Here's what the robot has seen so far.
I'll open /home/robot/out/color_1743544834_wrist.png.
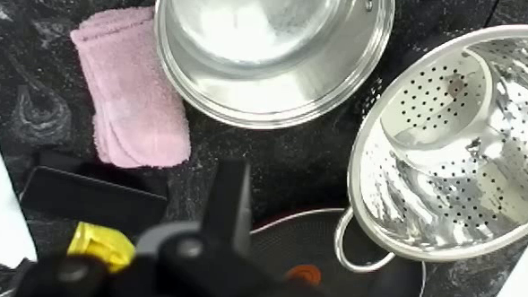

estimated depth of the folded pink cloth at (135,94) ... 559 mm
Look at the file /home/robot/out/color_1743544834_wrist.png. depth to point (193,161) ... 643 mm
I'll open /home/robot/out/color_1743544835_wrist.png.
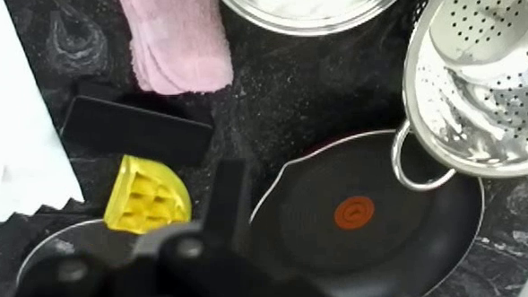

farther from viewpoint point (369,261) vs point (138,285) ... point (369,261)
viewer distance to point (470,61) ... 624 mm
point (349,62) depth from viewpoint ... 619 mm
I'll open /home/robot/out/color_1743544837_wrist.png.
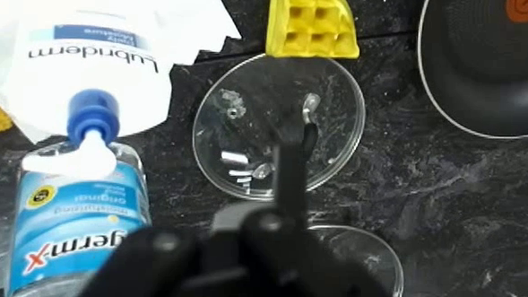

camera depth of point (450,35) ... 621 mm
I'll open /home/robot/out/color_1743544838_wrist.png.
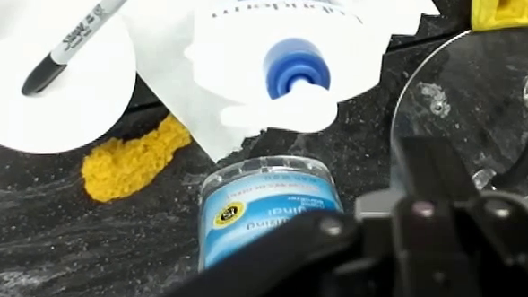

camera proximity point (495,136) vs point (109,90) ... point (109,90)
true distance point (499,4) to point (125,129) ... 283 mm
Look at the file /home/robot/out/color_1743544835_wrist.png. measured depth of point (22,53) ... 543 mm
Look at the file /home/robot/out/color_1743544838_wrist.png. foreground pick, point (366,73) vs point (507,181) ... point (366,73)
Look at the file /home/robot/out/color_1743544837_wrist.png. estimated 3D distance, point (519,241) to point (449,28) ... 348 mm
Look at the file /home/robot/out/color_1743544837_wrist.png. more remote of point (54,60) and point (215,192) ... point (215,192)
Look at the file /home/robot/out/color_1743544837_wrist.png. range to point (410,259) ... 798 mm
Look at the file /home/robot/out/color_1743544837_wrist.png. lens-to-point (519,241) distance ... 830 mm
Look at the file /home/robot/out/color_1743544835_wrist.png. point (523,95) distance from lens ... 587 mm
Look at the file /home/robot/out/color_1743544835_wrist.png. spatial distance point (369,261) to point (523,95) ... 283 mm
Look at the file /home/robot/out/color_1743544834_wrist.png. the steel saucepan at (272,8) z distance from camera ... 564 mm
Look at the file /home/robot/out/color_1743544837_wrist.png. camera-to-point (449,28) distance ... 618 mm
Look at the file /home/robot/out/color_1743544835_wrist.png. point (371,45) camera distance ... 613 mm
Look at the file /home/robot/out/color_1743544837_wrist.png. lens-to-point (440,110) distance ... 617 mm
